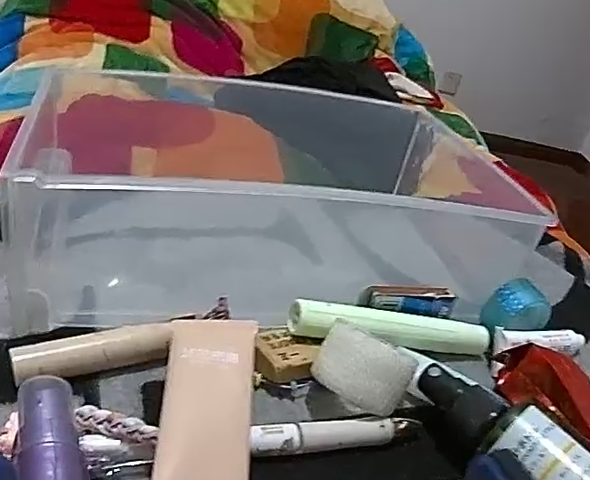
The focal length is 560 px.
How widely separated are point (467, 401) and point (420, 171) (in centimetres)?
21.3

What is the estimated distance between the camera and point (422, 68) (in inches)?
42.78

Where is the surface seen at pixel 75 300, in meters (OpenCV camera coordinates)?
(-0.090, 0.024, 0.216)

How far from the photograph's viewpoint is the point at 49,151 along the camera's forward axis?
29.3 cm

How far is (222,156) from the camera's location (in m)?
0.365

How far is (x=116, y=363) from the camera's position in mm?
208

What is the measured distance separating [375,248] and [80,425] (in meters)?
0.143

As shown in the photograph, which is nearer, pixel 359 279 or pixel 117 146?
pixel 359 279

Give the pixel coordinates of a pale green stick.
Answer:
(385, 326)

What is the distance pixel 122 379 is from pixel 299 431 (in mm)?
73

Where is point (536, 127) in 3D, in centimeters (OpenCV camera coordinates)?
(108.3, -51.7, 232.2)

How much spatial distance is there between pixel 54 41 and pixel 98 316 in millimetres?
633

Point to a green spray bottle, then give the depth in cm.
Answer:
[537,446], 17.1 cm

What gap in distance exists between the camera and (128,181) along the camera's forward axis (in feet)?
0.641

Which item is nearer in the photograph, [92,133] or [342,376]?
[342,376]

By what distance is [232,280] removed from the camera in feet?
0.767

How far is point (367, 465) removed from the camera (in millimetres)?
196

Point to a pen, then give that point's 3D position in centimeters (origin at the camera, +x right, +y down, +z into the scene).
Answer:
(327, 435), at (1.3, 7.0, 19.5)

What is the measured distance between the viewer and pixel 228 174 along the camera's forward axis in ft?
1.224

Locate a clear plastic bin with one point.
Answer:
(152,247)
